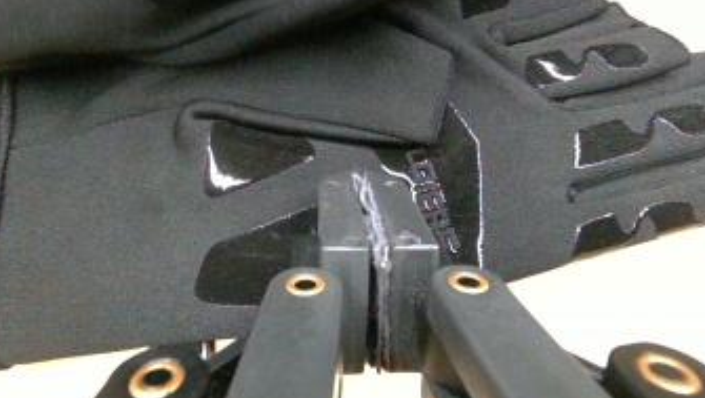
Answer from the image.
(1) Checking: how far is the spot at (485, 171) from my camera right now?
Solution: 5 inches
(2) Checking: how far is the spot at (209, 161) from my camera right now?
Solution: 5 inches
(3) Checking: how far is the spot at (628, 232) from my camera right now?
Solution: 5 inches
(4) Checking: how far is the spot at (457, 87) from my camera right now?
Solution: 6 inches
